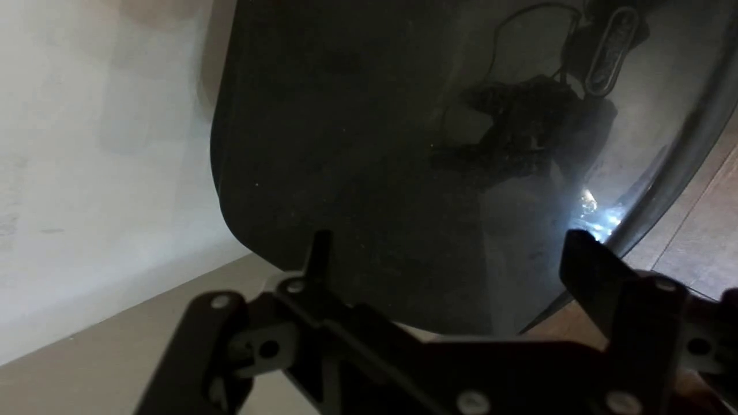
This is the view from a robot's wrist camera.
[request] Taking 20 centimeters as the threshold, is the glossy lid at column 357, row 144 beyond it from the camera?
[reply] Yes
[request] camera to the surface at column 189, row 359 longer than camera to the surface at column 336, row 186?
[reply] No
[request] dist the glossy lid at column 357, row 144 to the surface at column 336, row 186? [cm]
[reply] 3.4 centimeters
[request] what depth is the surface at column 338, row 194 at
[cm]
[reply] 30.8 centimeters
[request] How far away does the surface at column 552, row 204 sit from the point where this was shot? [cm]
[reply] 27.1 centimeters
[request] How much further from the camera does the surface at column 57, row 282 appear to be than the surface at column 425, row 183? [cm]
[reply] 14.3 centimeters
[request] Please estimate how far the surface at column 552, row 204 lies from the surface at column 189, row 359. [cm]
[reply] 24.2 centimeters
